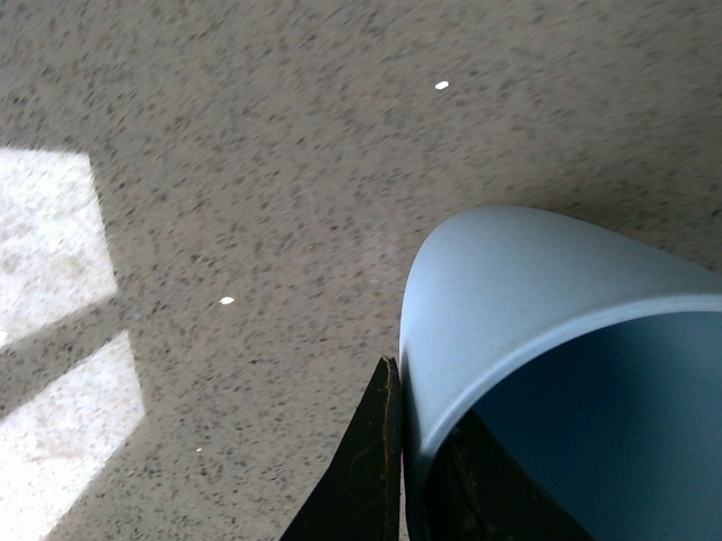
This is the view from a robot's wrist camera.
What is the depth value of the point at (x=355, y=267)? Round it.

approximately 20 centimeters

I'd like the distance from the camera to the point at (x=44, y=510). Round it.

approximately 22 centimeters

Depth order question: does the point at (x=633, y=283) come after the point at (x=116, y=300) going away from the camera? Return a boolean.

false

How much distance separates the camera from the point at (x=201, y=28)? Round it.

approximately 18 centimeters

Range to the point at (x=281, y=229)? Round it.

approximately 19 centimeters

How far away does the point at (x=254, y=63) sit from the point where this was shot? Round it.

approximately 18 centimeters

